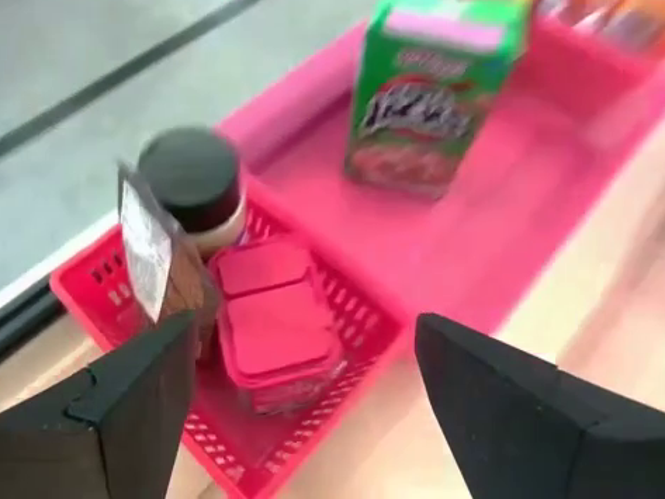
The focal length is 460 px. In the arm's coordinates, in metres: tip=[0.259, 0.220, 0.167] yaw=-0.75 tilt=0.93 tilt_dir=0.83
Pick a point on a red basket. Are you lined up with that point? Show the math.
Red basket: at (291, 401)
Where the gripper would land if lowered straight down: (292, 436)
Error right in the image ≈ 0.000 m
Error up in the image ≈ 0.012 m
Image right, in the arm's axes = (cos(yaw), sin(yaw)) = (cos(-0.75), sin(-0.75)) = (0.732, -0.682)
Image up, in the arm's axes = (-sin(yaw), cos(yaw)) = (0.682, 0.732)
Move = error right × image right + error up × image up = 0.000 × (0.732, -0.682) + 0.012 × (0.682, 0.732) = (0.008, 0.009) m
New position = tip + move = (0.259, 0.220) + (0.008, 0.009) = (0.267, 0.229) m
Distance to move = √(0.008² + 0.009²) = 0.012 m
Lined up (within 0.02 m)? 0.012 < 0.02, so yes
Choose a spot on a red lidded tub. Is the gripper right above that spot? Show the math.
Red lidded tub: at (270, 323)
Where the gripper would land if lowered straight down: (292, 436)
Error right in the image ≈ -0.009 m
Error up in the image ≈ 0.035 m
Image right, in the arm's axes = (cos(yaw), sin(yaw)) = (cos(-0.75), sin(-0.75)) = (0.732, -0.682)
Image up, in the arm's axes = (-sin(yaw), cos(yaw)) = (0.682, 0.732)
Move = error right × image right + error up × image up = -0.009 × (0.732, -0.682) + 0.035 × (0.682, 0.732) = (0.017, 0.032) m
New position = tip + move = (0.259, 0.220) + (0.017, 0.032) = (0.276, 0.252) m
Distance to move = √(0.017² + 0.032²) = 0.036 m
Lined up (within 0.02 m)? 0.036 ≥ 0.02, so no
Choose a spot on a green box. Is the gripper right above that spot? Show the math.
Green box: at (432, 85)
Where the gripper would land if lowered straight down: (292, 436)
Error right in the image ≈ 0.076 m
Error up in the image ≈ 0.159 m
Image right, in the arm's axes = (cos(yaw), sin(yaw)) = (cos(-0.75), sin(-0.75)) = (0.732, -0.682)
Image up, in the arm's axes = (-sin(yaw), cos(yaw)) = (0.682, 0.732)
Move = error right × image right + error up × image up = 0.076 × (0.732, -0.682) + 0.159 × (0.682, 0.732) = (0.164, 0.065) m
New position = tip + move = (0.259, 0.220) + (0.164, 0.065) = (0.423, 0.285) m
Distance to move = √(0.164² + 0.065²) = 0.176 m
Lined up (within 0.02 m)? 0.176 ≥ 0.02, so no
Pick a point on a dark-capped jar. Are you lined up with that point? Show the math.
Dark-capped jar: at (190, 173)
Where the gripper would land if lowered straight down: (292, 436)
Error right in the image ≈ -0.043 m
Error up in the image ≈ 0.091 m
Image right, in the arm's axes = (cos(yaw), sin(yaw)) = (cos(-0.75), sin(-0.75)) = (0.732, -0.682)
Image up, in the arm's axes = (-sin(yaw), cos(yaw)) = (0.682, 0.732)
Move = error right × image right + error up × image up = -0.043 × (0.732, -0.682) + 0.091 × (0.682, 0.732) = (0.031, 0.096) m
New position = tip + move = (0.259, 0.220) + (0.031, 0.096) = (0.290, 0.316) m
Distance to move = √(0.031² + 0.096²) = 0.101 m
Lined up (within 0.02 m)? 0.101 ≥ 0.02, so no
